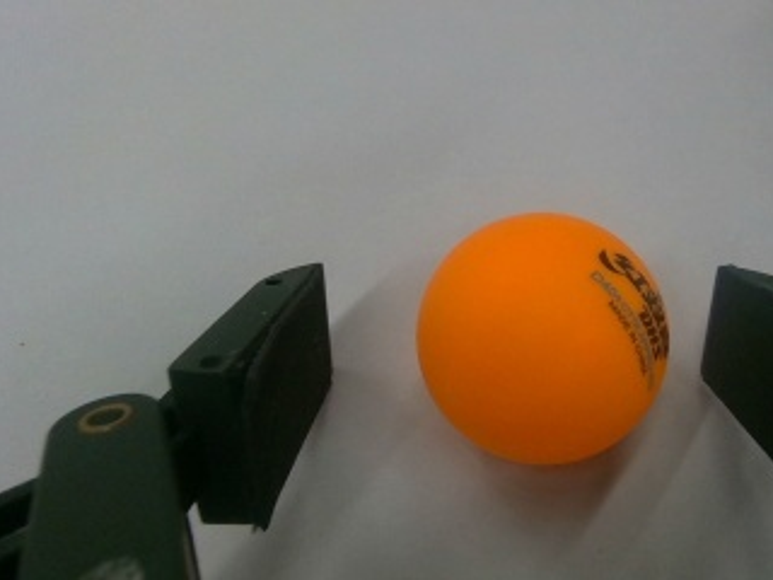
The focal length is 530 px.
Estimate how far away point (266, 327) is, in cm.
6.9
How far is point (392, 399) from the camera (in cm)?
10.1
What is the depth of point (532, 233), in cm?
7.7
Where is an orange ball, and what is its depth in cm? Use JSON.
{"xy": [544, 332], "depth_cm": 7.0}
